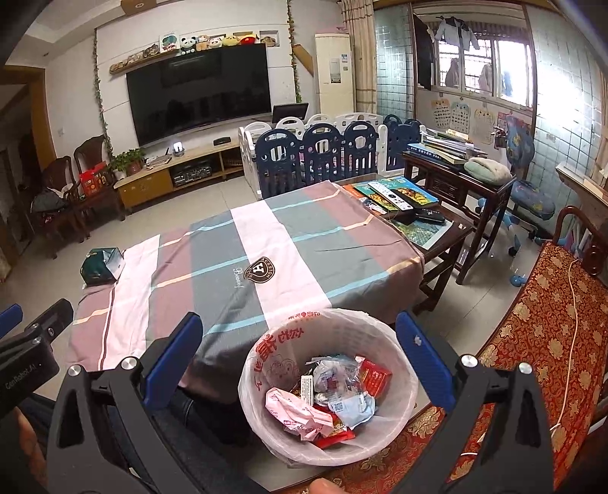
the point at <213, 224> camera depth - 0.74 meters
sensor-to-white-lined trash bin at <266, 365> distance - 0.38 meters
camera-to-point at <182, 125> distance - 2.20 meters
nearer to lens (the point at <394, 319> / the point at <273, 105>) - the point at <394, 319>
